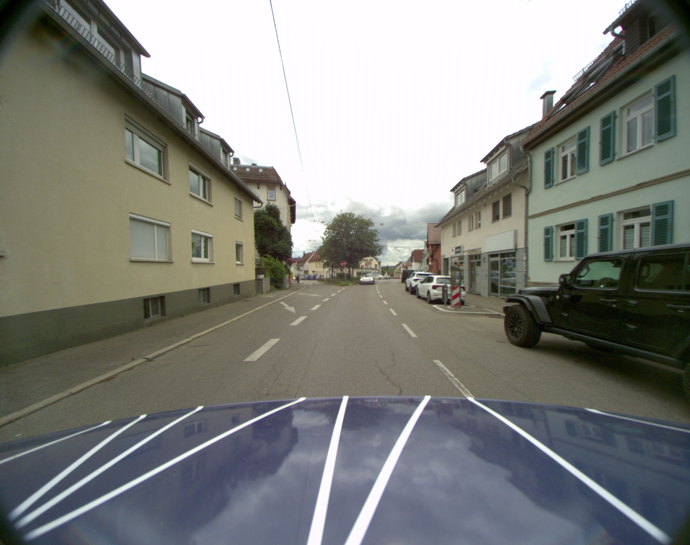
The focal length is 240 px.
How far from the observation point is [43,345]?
495cm

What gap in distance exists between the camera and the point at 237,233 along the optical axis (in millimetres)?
14820

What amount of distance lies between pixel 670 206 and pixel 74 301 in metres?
14.5

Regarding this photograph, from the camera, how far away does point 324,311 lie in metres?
10.9

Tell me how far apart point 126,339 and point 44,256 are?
2.84 metres

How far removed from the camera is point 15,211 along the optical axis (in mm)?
4553

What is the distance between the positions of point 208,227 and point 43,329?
7.38m

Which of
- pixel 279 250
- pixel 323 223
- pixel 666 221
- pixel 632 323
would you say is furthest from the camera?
pixel 323 223

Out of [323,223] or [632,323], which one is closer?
[632,323]

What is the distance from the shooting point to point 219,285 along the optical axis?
492 inches

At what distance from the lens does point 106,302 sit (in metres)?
6.37

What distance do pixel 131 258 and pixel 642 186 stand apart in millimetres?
14672

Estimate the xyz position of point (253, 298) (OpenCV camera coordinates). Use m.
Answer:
(-6.43, 1.63, 16.67)

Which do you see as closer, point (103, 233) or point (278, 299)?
point (103, 233)

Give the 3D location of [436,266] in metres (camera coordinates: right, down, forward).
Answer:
(12.83, -1.20, 34.46)

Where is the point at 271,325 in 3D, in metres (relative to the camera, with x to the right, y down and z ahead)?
(-2.56, 1.71, 8.23)

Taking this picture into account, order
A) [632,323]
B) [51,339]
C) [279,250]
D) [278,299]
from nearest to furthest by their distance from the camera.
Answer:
[632,323] < [51,339] < [278,299] < [279,250]

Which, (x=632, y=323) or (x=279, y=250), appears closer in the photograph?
(x=632, y=323)

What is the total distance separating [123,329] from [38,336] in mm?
1983

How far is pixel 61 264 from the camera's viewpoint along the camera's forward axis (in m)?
5.34

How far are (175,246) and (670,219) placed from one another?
14769 mm

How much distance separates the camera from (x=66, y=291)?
5415 millimetres

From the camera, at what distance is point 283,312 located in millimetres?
10983
